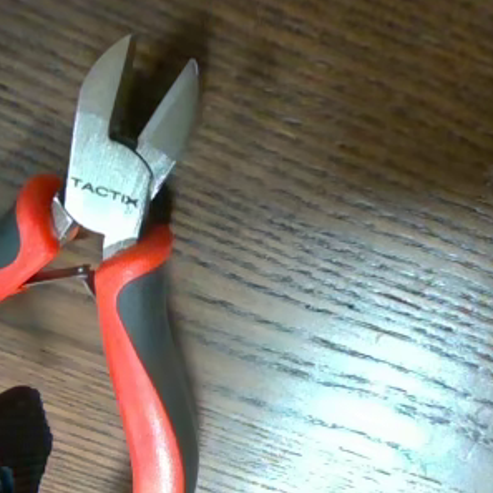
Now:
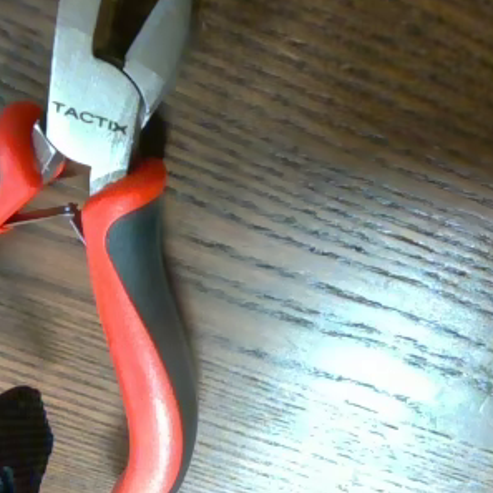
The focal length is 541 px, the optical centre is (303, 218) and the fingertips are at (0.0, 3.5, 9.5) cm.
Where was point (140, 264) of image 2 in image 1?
[147, 322]
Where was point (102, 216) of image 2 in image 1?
[113, 280]
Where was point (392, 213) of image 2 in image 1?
[382, 274]
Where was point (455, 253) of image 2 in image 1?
[441, 310]
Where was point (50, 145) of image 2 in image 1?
[68, 215]
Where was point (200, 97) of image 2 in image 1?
[204, 169]
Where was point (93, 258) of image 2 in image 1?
[104, 317]
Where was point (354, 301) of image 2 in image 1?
[347, 354]
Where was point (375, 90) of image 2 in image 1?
[364, 164]
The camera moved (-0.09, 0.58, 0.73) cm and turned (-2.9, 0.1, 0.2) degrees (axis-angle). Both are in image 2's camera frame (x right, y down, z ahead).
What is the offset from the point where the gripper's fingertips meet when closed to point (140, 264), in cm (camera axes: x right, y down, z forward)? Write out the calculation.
Match in image 1: (147, 322)
Lens distortion: small
Without the rotation = (147, 322) rotated by (2.9, -0.1, -0.2) degrees = (148, 294)
Disparity in y = 294 - 264 = 30 px
Pixels from centre = 294 - 218 = 76 px
Depth = (focal length × move down - pixels from centre × move ahead) / disparity = (541 × 0.58 - 76 × 0.73) / 30 = (313.78 - 55.48) / 30 = 258.3 / 30 = 8.6 cm
Right of the camera = (x - centre x) × depth / focal length = (140 - 303) × 8.6 / 541 = -2.6 cm
Down from the camera = (y - centre y) × depth / focal length = (264 - 218) × 8.6 / 541 = 0.7 cm
Offset = (right, down, depth) - fingertips = (-2.6, 0.7, 8.6) - (0.0, 3.5, 9.5) = (-2.6, -2.8, -0.9) cm
If I closed now, would that point be between the fingertips? no
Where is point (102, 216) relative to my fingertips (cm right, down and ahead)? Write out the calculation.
Match in image 1: (113, 280)
Lens distortion: small
Without the rotation = (113, 280) rotated by (2.9, -0.1, -0.2) degrees = (113, 253)
Disparity in y = 253 - 216 = 37 px
Pixels from centre = 253 - 218 = 35 px
Depth = (focal length × move down - pixels from centre × move ahead) / disparity = (541 × 0.58 - 35 × 0.73) / 37 = (313.78 - 25.55) / 37 = 288.23 / 37 = 7.8 cm
Right of the camera = (x - centre x) × depth / focal length = (102 - 303) × 7.8 / 541 = -2.9 cm
Down from the camera = (y - centre y) × depth / focal length = (216 - 218) × 7.8 / 541 = 0.0 cm
Offset = (right, down, depth) - fingertips = (-2.9, 0.0, 7.8) - (0.0, 3.5, 9.5) = (-2.9, -3.5, -1.7) cm
If I closed now, would that point be between the fingertips? no
